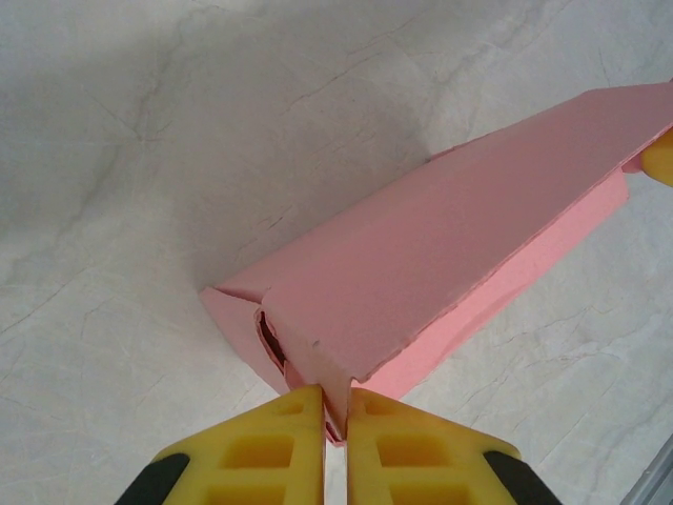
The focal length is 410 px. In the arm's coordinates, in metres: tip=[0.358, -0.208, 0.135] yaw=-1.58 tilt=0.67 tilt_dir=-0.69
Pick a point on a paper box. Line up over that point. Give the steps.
Paper box: at (368, 300)
Spot straight below the gripper: (230, 343)
Error right in the picture ≈ 0.006 m
Error up in the picture ≈ 0.025 m
Picture right, in the arm's axes = (cos(yaw), sin(yaw)) = (cos(-1.58), sin(-1.58)) = (-0.009, -1.000)
Picture up, in the arm's axes = (-sin(yaw), cos(yaw)) = (1.000, -0.009)
Move = error right × picture right + error up × picture up = 0.006 × (-0.009, -1.000) + 0.025 × (1.000, -0.009) = (0.025, -0.006) m
Target = tip + move = (0.358, -0.208) + (0.025, -0.006) = (0.383, -0.214) m
Length of the move = √(0.025² + (-0.006)²) = 0.026 m
Lined up before moving (within 0.02 m)? 0.026 ≥ 0.02, so no
